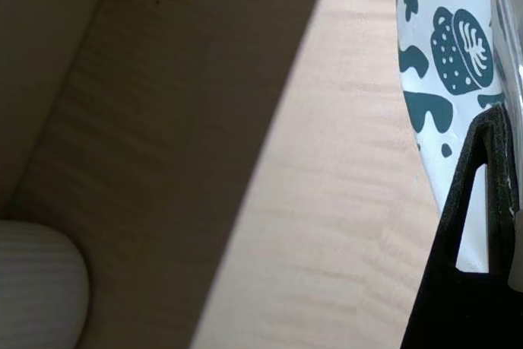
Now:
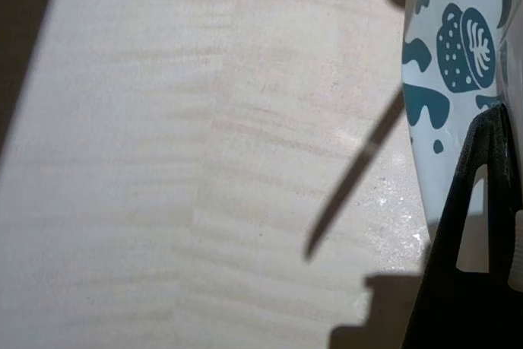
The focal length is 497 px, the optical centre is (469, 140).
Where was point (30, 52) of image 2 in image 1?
[287, 74]
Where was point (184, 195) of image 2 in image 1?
[378, 213]
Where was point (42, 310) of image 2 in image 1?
[271, 281]
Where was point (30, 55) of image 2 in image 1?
[286, 76]
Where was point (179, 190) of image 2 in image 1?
[375, 209]
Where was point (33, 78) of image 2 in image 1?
[286, 96]
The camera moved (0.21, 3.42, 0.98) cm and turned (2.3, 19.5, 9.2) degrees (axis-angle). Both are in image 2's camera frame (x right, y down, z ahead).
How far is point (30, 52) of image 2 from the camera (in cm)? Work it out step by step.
In image 1: (287, 74)
Lens distortion: too large to triangulate
Depth by eye ≈ 20.5 cm
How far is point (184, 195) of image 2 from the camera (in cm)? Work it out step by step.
In image 1: (378, 213)
Lens distortion: small
Corrected for the turn = (378, 213) rotated by (-2.3, -19.5, -9.2) degrees = (200, 275)
Parallax in y = 275 − 195 = 80 px
Pixels from centre = 275 − 140 = 135 px
Depth = (focal length × move down − pixels from centre × move ahead) / parallax = (497 × 3.42 − 135 × 0.98) / 80 = (1699.74 − 132.3) / 80 = 1567.44 / 80 = 19.6 cm
